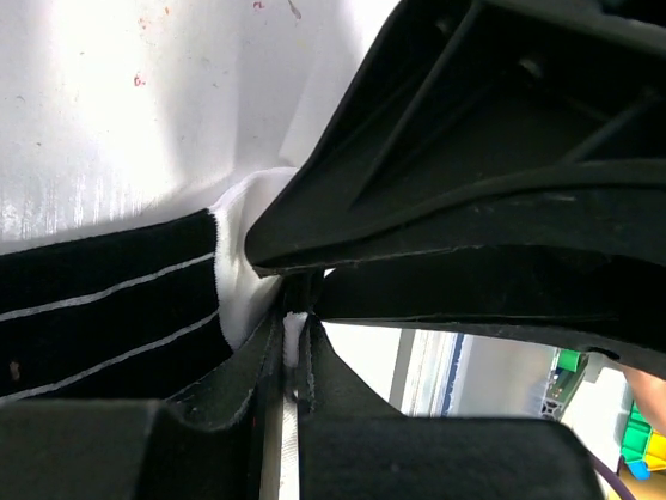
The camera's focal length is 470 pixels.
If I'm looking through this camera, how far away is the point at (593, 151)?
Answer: Approx. 0.068 metres
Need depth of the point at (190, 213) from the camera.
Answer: Approx. 0.117 metres
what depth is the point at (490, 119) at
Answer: Approx. 0.094 metres
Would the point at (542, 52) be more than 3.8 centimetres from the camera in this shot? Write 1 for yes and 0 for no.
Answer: 1
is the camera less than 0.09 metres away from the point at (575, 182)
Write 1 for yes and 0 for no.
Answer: 1
